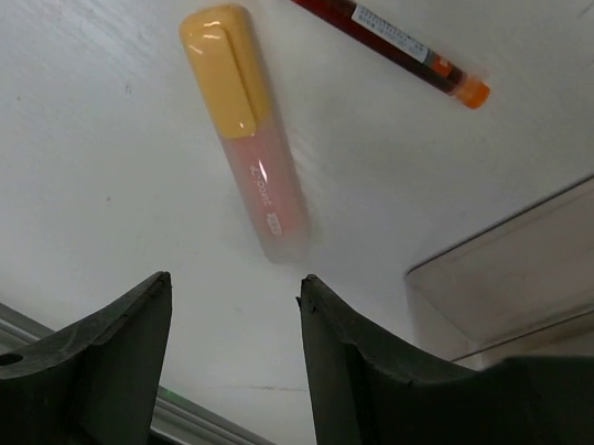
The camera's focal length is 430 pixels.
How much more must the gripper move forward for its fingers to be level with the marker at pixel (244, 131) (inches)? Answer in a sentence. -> The remaining forward travel before the fingers are even with the marker at pixel (244, 131) is 2.1in.
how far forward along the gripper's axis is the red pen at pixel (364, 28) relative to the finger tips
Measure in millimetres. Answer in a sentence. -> The remaining forward travel before the fingers are even with the red pen at pixel (364, 28) is 63mm.
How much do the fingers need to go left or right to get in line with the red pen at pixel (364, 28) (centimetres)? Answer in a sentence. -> The off-center distance of the red pen at pixel (364, 28) from the gripper centerline is 4.3cm right.
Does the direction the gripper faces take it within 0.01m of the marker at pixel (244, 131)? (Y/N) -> N
